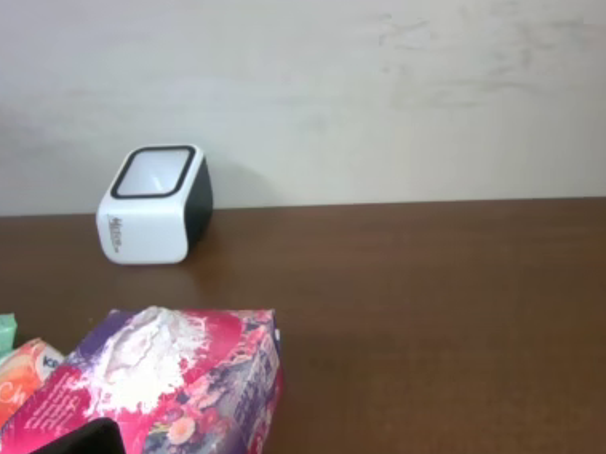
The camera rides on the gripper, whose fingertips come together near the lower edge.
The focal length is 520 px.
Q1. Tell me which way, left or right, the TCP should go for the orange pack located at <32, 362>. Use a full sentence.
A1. To reach the orange pack located at <32, 362>, the hand has to go left.

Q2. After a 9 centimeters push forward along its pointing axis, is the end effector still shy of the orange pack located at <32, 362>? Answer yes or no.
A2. yes

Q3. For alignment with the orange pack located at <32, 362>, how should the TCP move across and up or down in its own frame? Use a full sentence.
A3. The sideways and vertical offset from the gripper's axis to the orange pack located at <32, 362> is 21.0 centimeters to the left and 11.7 centimeters down.

